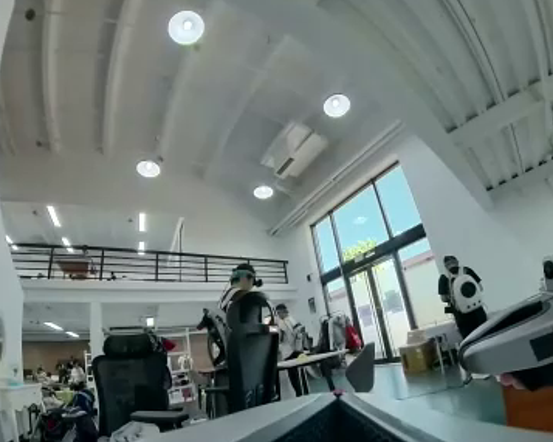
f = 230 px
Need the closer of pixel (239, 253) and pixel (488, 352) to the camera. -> Pixel (488, 352).
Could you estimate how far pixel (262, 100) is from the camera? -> 15.9 feet.
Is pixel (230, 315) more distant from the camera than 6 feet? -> No.
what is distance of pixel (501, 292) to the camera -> 7.6 feet.
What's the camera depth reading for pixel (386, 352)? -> 13.2 feet.
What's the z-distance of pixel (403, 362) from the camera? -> 9.8 feet.
